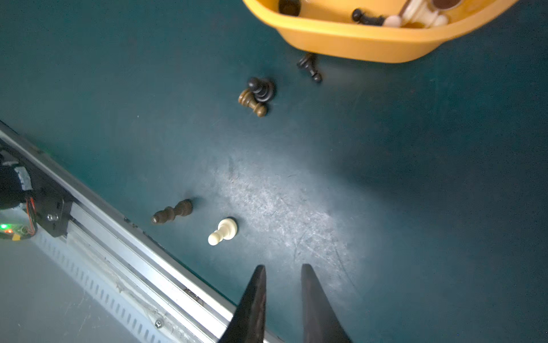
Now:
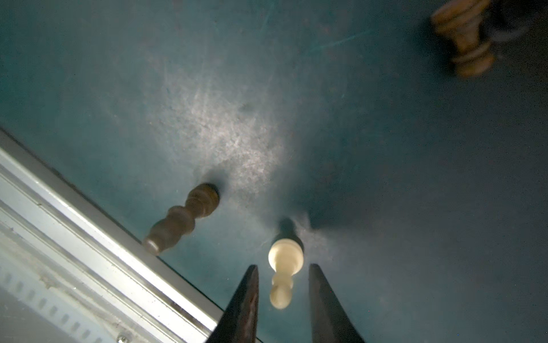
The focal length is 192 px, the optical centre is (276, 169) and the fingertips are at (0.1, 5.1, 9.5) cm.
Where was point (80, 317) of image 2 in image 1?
[136, 312]
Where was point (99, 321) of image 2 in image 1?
[145, 311]
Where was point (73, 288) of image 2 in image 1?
[132, 289]
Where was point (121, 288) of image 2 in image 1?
[156, 283]
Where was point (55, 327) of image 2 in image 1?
[124, 327]
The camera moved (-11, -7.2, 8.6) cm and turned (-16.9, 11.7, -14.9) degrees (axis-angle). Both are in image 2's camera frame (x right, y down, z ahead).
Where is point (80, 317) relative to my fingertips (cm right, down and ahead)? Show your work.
In image 1: (136, 312)
Lens distortion: small
Without the rotation = (136, 312) rotated by (16.9, -11.7, 14.9) degrees = (64, 212)
Shift in y = 212 − 317 = -105 px
Pixels from centre = 212 − 169 = 43 px
Depth = (focal length × move down − pixels from centre × move ahead) ÷ shift = (192 × (-7.2) − 43 × 8.6) ÷ (-105) = (-1382.4 − 369.8) ÷ (-105) = -1752.2 ÷ (-105) = 16.7 cm
Right of the camera ≈ -17.1 cm
Down from the camera ≈ 12.0 cm
Offset = (right, down, depth) − fingertips = (-17.1, 12.0, 16.7) − (0.1, 5.1, 9.5) = (-17.2, 6.9, 7.2) cm
Would the fingertips close on that exact spot? no
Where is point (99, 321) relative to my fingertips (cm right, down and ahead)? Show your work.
In image 1: (145, 311)
Lens distortion: small
Without the rotation = (145, 311) rotated by (16.9, -11.7, 14.9) degrees = (75, 213)
Shift in y = 213 − 321 = -108 px
Pixels from centre = 213 − 169 = 44 px
Depth = (focal length × move down − pixels from centre × move ahead) ÷ shift = (192 × (-7.2) − 44 × 8.6) ÷ (-108) = (-1382.4 − 378.4) ÷ (-108) = -1760.8 ÷ (-108) = 16.3 cm
Right of the camera ≈ -15.1 cm
Down from the camera ≈ 12.1 cm
Offset = (right, down, depth) − fingertips = (-15.1, 12.1, 16.3) − (0.1, 5.1, 9.5) = (-15.2, 7.0, 6.8) cm
Would the fingertips close on that exact spot? no
